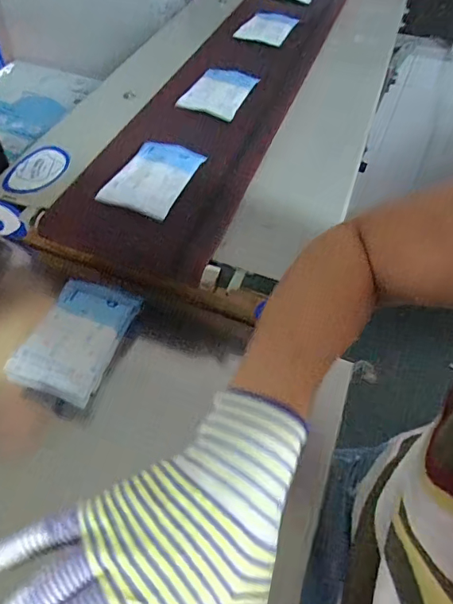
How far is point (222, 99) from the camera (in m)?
0.725
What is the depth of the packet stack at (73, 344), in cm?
52.1
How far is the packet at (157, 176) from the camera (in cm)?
59.2
